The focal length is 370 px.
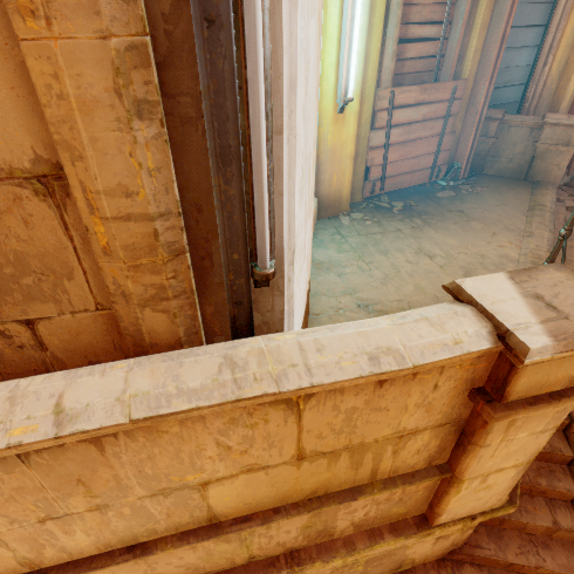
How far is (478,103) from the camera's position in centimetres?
602

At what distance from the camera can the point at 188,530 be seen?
6.72 ft

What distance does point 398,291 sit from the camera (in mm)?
4028

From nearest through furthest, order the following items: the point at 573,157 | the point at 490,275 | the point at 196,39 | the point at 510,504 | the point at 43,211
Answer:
the point at 196,39, the point at 43,211, the point at 490,275, the point at 510,504, the point at 573,157

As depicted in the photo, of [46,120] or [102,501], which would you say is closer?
[46,120]

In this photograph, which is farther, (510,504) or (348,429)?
(510,504)

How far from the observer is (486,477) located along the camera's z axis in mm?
2412

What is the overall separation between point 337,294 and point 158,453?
2.70 m

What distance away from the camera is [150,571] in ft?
7.13

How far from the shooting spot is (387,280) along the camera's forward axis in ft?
13.8

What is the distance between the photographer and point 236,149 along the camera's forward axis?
4.46 ft

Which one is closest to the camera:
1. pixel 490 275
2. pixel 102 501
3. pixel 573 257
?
pixel 102 501

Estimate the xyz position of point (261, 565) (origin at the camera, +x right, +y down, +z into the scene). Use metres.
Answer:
(-0.18, 1.91, 2.47)

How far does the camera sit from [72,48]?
1058mm

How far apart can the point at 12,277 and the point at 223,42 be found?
3.98 feet

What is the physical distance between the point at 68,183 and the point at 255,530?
2141mm

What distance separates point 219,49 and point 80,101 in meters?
0.45

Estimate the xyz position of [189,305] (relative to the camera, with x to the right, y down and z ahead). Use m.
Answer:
(-0.43, 0.08, 1.63)

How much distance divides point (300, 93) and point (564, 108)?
25.4 feet

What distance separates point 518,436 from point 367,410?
1033mm

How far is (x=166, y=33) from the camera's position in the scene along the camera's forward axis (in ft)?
4.54

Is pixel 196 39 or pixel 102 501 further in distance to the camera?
pixel 102 501

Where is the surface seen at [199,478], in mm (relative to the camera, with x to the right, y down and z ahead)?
(-433, 948, 1789)
